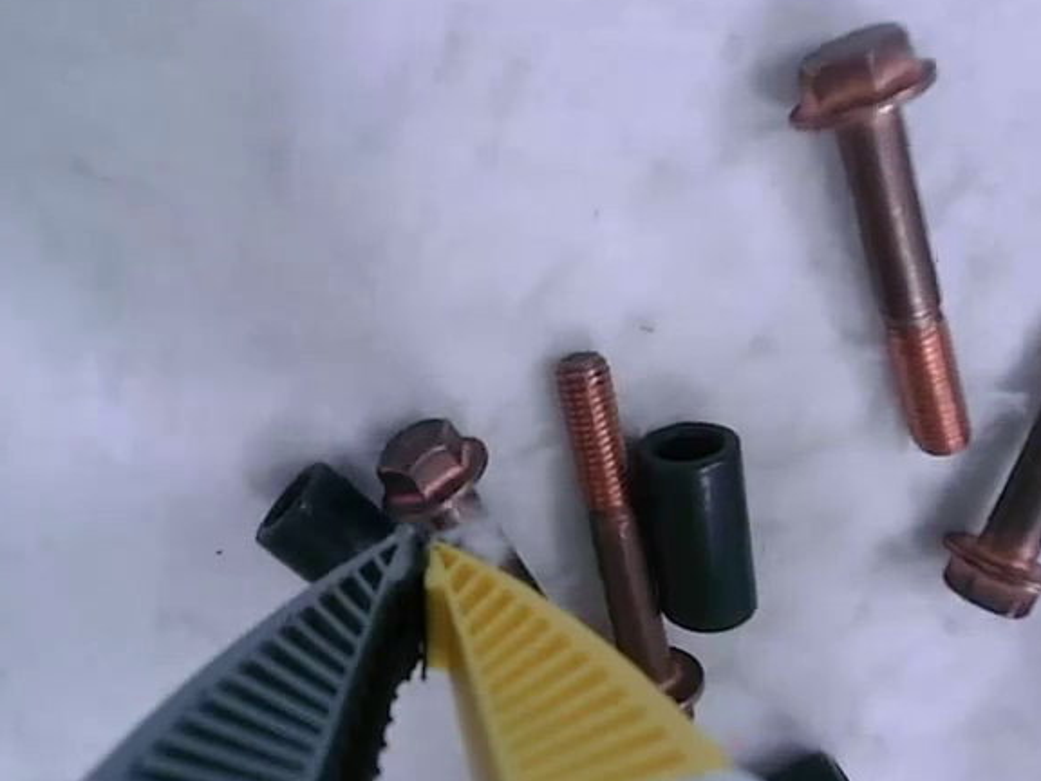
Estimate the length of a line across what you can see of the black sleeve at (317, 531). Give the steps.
Actual size ≈ 1.7 cm
Edges: (287, 565), (357, 489)
Size in the image = √((357 - 287)² + (565 - 489)²) = 103 px
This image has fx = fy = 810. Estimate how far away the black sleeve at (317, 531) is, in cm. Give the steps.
Depth = focal length · actual size / size in the image = 810 · 1.7 / 103 = 13.4 cm
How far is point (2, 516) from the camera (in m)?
0.15
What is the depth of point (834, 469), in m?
0.15
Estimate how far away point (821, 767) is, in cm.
17.1
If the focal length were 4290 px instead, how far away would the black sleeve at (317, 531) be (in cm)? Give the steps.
Depth = focal length · actual size / size in the image = 4290 · 1.7 / 103 = 70.8 cm
